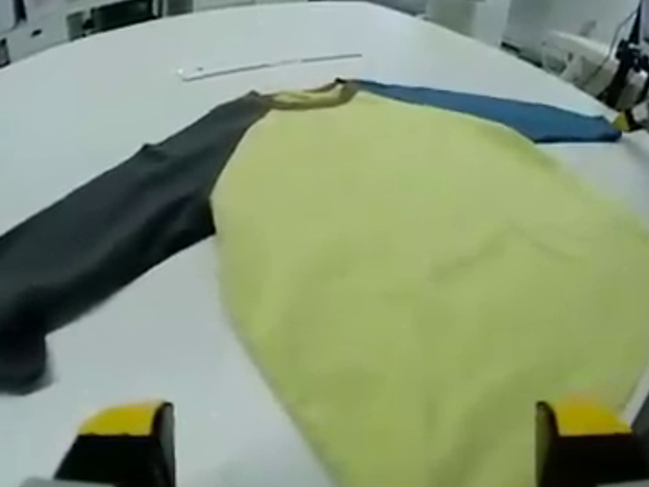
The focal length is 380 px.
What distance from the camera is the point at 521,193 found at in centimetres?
29.7

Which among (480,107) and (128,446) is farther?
(480,107)

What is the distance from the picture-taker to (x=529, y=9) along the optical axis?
3.56 metres

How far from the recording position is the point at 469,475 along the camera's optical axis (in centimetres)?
13.6

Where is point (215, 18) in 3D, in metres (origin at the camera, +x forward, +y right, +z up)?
(0.799, -0.279, 0.555)

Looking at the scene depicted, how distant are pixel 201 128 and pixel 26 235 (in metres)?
0.20

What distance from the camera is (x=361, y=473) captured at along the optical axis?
139 millimetres

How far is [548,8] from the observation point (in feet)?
10.93

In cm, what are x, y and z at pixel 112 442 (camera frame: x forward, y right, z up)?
(7.8, -5.7, -5.1)

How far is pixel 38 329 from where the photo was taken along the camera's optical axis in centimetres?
17.4

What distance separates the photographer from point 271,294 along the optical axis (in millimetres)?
207

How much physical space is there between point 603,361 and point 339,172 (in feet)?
0.77

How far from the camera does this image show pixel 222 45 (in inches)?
23.61

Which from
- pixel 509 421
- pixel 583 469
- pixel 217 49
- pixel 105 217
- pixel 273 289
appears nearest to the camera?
pixel 583 469

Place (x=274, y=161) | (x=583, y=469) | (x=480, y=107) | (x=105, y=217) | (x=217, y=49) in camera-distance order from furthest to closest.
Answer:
1. (x=217, y=49)
2. (x=480, y=107)
3. (x=274, y=161)
4. (x=105, y=217)
5. (x=583, y=469)

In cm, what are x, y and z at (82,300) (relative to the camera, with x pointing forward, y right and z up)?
(19.7, -15.0, -3.4)

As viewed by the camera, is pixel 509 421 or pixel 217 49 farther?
pixel 217 49

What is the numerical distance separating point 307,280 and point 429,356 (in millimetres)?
80

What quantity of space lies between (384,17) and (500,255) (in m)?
0.91

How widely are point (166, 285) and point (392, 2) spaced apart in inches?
109.50

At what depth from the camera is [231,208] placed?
0.848 feet

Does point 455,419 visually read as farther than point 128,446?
Yes

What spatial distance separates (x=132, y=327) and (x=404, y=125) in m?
0.31
